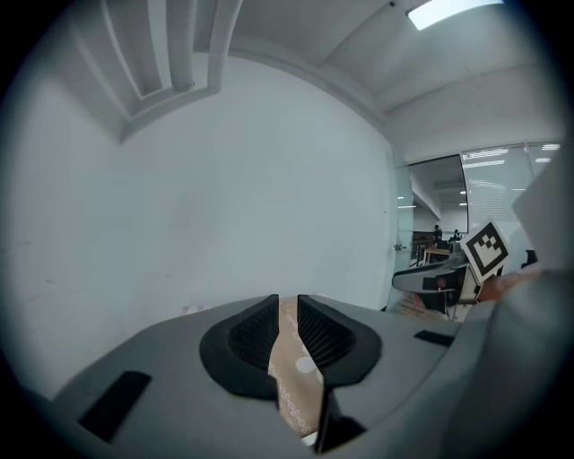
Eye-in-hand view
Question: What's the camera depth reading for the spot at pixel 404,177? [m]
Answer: 1.61

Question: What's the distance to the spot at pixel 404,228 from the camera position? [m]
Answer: 1.53

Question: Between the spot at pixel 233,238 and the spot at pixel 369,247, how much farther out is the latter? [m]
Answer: 0.54

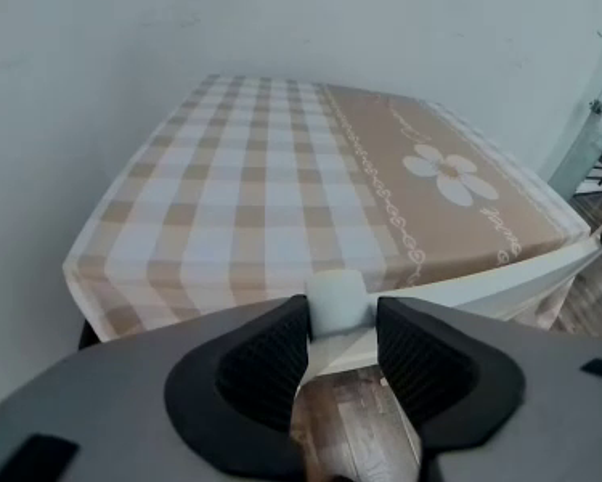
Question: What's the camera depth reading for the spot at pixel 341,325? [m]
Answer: 0.11

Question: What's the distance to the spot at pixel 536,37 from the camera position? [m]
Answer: 0.47

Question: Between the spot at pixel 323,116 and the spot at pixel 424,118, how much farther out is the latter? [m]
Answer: 0.08

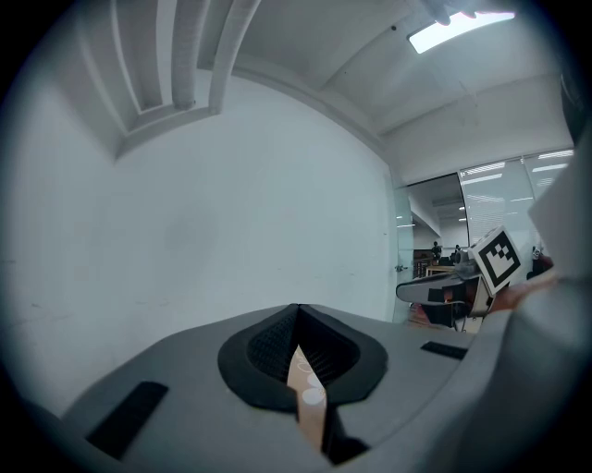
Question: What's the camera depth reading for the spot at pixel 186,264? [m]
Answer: 0.54

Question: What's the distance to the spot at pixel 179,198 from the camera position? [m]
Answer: 0.54

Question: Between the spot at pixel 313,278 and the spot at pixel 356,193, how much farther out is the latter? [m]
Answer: 0.34

